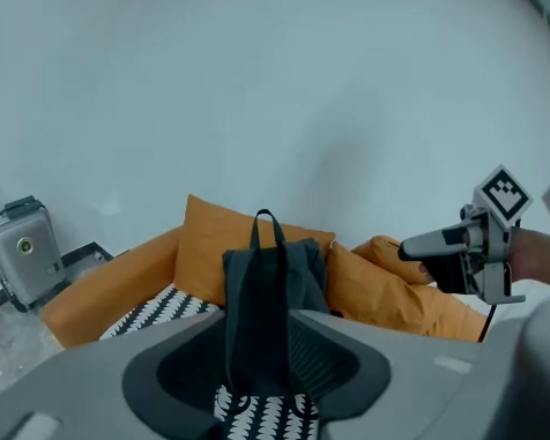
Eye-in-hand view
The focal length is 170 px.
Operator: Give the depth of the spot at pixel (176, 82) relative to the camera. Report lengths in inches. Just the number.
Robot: 24.9
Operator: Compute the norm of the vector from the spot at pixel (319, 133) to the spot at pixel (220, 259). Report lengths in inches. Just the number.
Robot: 22.7
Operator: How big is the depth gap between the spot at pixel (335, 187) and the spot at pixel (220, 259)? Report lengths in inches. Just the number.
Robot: 3.6
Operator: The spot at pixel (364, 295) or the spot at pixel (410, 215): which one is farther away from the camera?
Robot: spot at pixel (410, 215)
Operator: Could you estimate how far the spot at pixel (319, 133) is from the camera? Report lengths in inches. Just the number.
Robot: 23.9
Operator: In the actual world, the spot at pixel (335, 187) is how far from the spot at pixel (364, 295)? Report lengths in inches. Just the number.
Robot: 15.6
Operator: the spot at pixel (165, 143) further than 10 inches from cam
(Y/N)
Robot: Y
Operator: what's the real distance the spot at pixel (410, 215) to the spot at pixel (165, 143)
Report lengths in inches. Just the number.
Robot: 44.8
